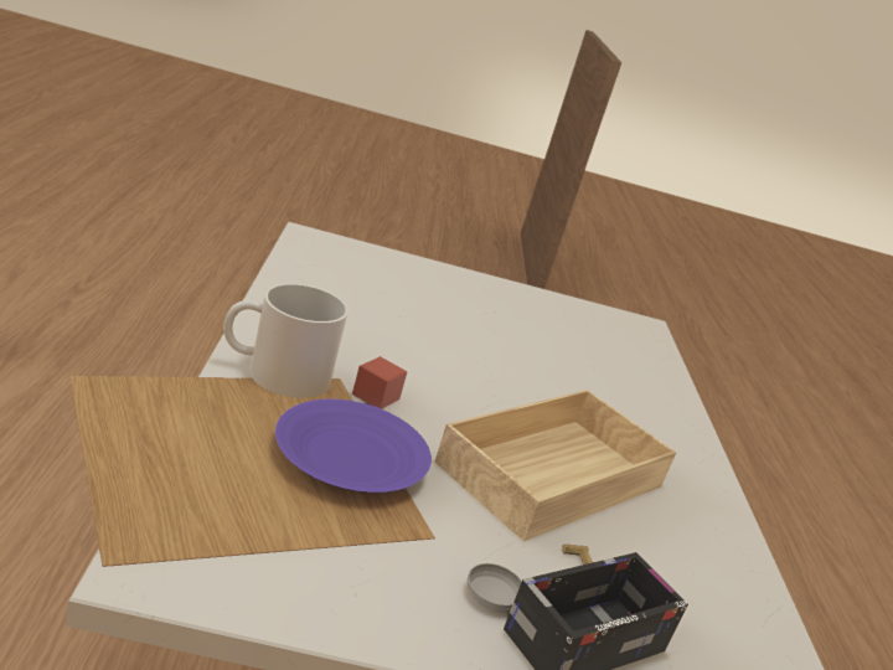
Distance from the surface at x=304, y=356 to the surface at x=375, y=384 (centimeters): 8.8 centimeters
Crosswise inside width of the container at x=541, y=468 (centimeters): 12.8 centimeters
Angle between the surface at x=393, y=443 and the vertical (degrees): 64 deg
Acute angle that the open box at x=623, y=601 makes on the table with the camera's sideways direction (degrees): 32 deg
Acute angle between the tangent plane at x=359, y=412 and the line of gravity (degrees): 64 deg
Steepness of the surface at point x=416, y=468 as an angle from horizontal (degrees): 26 deg
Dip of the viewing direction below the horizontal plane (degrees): 25 deg
